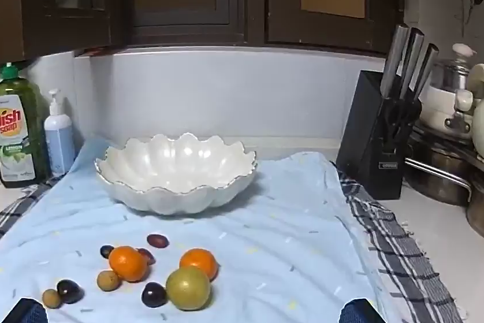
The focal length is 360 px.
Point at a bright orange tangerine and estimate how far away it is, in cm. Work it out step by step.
Pixel: (127, 263)
Endpoints: (113, 250), (144, 277)
Span in pixels = √((144 − 113)² + (277 − 250)²) = 41 px
Real span ≈ 4.9 cm
Distance from the camera = focal length × real span / span in pixels = 360 × 4.9 / 41 = 43.0 cm
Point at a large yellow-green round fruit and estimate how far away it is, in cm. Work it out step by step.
Pixel: (188, 288)
Endpoints: (166, 288), (210, 288)
Span in pixels = 210 − 166 = 44 px
Real span ≈ 4.8 cm
Distance from the camera = focal length × real span / span in pixels = 360 × 4.8 / 44 = 39.3 cm
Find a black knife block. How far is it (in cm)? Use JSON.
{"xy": [382, 138], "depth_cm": 58.0}
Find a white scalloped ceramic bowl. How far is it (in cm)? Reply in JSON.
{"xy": [177, 171], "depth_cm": 72.4}
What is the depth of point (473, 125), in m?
0.472
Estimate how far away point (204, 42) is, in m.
0.789
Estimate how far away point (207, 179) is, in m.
0.692
